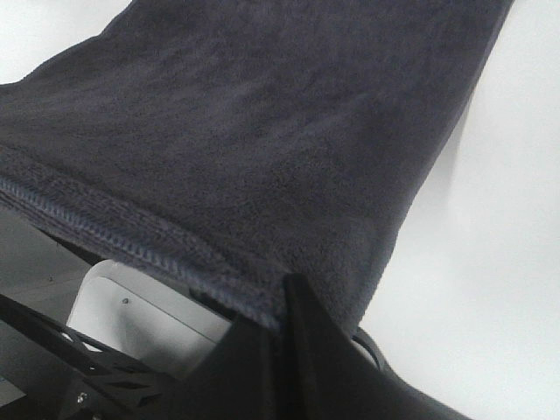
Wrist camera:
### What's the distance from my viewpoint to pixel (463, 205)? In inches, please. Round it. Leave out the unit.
14

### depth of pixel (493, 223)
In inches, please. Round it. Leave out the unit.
14

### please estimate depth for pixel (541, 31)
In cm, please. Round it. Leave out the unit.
35

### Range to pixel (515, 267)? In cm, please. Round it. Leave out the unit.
35

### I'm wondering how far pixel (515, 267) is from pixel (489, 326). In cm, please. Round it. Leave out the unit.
5

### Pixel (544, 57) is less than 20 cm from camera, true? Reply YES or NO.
NO

